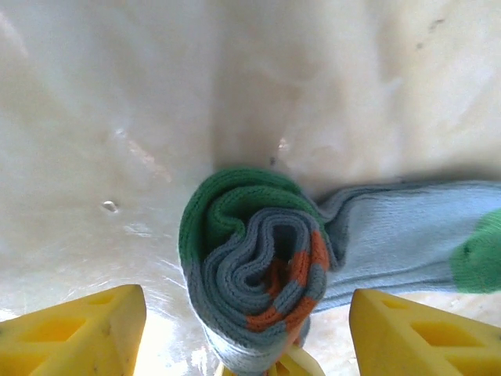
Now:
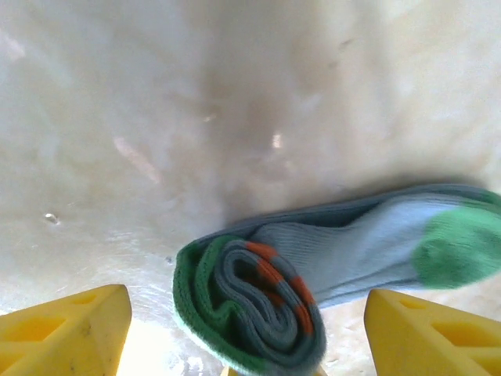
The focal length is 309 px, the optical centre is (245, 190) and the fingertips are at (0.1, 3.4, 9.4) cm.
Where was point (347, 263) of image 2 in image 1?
[399, 252]
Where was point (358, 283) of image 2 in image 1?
[397, 277]
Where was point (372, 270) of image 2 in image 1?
[415, 264]
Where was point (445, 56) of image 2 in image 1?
out of view
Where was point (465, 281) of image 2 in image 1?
out of view
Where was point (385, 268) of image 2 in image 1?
[426, 264]
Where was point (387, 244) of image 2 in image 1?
[439, 237]
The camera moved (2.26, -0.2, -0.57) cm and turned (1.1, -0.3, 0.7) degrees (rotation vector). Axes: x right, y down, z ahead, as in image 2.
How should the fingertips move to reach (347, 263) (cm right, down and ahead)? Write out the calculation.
Match in image 1: (399, 252)
Lens distortion: small
Corrected for the turn = (399, 252) rotated by (-1.1, 0.3, -0.7) degrees = (402, 256)
Parallax in x = 402 − 347 = 55 px
Pixels from centre = 402 − 245 = 157 px
Depth = (focal length × move right − pixels from centre × move ahead) ÷ parallax = (309 × 2.26 − 157 × (-0.57)) ÷ 55 = (698.34 − (-89.49)) ÷ 55 = 787.83 ÷ 55 = 14.3 cm
Right of the camera = (x − centre x) × depth ÷ focal length = (347 − 245) × 14.3 ÷ 309 = 4.7 cm
Down from the camera = (y − centre y) × depth ÷ focal length = (263 − 190) × 14.3 ÷ 309 = 3.4 cm
From the fingertips = (right, down, depth) − fingertips = (4.7, 3.4, 14.3) − (0.1, 3.4, 9.4) = (4.6, 0.0, 4.9) cm
Would closing now pinch that exact spot? no
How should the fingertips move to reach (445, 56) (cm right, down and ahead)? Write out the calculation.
Match in image 1: out of view, so can't triangulate
Estimated depth ≈ 10.0 cm
Right of the camera = (x − centre x) × depth ÷ focal length = (445 − 245) × 10.0 ÷ 309 = 6.5 cm
Down from the camera = (y − centre y) × depth ÷ focal length = (56 − 190) × 10.0 ÷ 309 = -4.3 cm
From the fingertips = (right, down, depth) − fingertips = (6.5, -4.3, 10.0) − (0.1, 3.4, 9.4) = (6.4, -7.7, 0.6) cm
Would closing now pinch that exact spot? no
